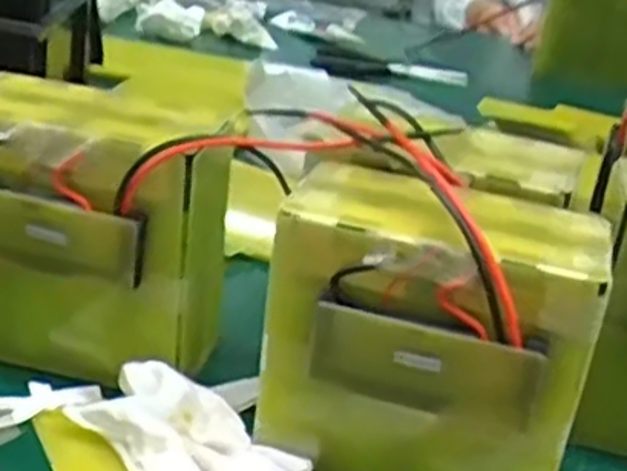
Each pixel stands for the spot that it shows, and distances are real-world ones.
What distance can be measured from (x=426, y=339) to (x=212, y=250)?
6.80 inches

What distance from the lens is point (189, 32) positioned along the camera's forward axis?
1.09m

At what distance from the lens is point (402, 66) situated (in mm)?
1088

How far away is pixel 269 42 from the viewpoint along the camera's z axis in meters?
1.10

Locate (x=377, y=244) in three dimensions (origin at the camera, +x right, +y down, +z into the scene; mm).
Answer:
(26, 4, 376)

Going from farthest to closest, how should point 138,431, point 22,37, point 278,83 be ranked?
point 278,83, point 22,37, point 138,431

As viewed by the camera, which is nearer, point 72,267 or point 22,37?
point 72,267

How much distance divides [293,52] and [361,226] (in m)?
0.75

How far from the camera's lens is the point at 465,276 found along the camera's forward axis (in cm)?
36.4

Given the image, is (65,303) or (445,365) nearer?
(445,365)

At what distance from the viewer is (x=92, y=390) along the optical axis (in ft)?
1.60

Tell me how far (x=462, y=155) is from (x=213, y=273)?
153mm

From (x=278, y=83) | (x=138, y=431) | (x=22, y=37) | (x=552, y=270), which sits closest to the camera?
(x=552, y=270)

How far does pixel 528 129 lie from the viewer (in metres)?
0.88

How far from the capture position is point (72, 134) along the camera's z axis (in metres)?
0.44

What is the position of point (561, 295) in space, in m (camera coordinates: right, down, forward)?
(0.098, 0.024, 0.362)

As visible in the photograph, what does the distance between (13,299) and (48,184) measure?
78 mm

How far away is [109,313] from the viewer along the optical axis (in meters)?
0.49

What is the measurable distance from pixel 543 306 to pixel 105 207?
21.0 cm

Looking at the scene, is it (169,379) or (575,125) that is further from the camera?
(575,125)

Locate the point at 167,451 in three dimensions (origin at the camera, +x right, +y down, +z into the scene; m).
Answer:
(-0.067, 0.099, 0.420)

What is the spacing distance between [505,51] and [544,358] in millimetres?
989

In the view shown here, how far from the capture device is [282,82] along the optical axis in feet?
2.74
